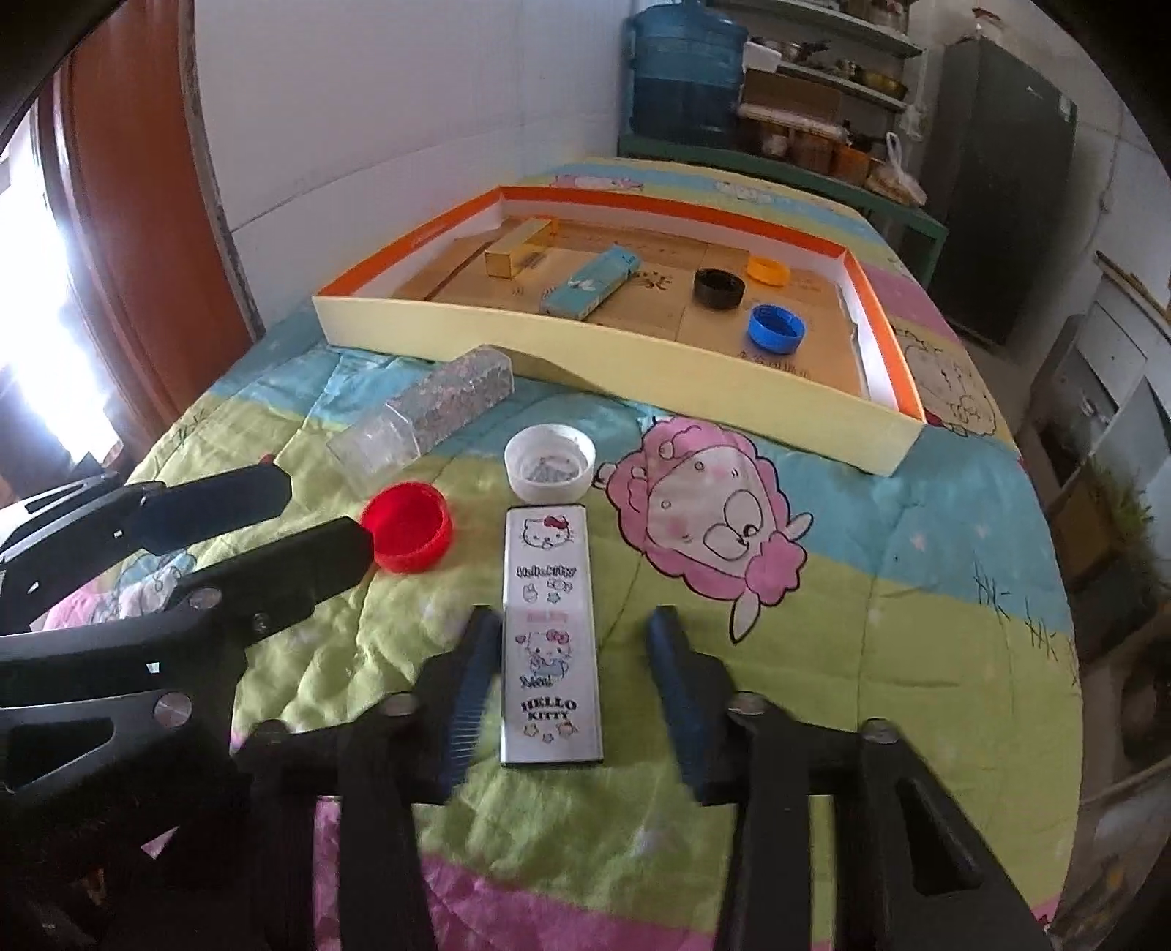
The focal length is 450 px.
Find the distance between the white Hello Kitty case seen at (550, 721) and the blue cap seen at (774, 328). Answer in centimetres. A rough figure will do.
Roughly 22 centimetres.
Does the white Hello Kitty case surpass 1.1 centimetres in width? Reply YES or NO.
YES
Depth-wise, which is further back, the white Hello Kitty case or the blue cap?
I think the blue cap.
